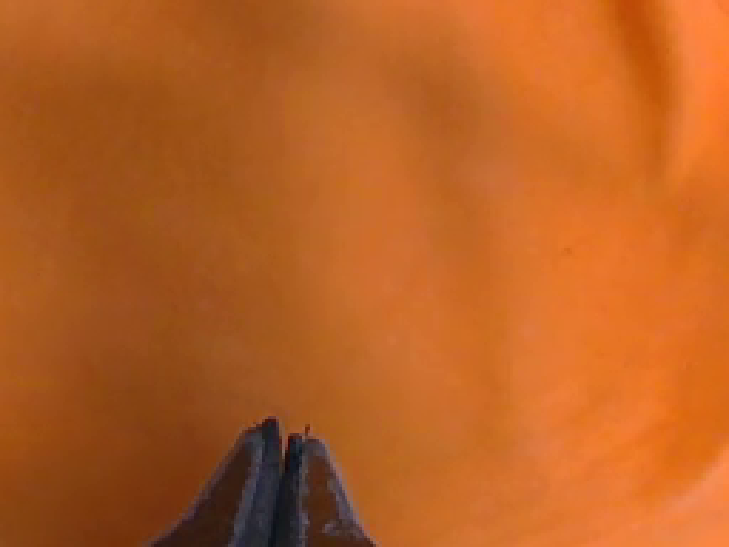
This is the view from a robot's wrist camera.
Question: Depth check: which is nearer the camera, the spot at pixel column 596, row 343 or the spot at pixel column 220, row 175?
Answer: the spot at pixel column 220, row 175

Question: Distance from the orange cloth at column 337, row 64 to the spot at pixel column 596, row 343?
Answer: 6.8 centimetres

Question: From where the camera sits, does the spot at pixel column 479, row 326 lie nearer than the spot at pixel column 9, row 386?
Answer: no

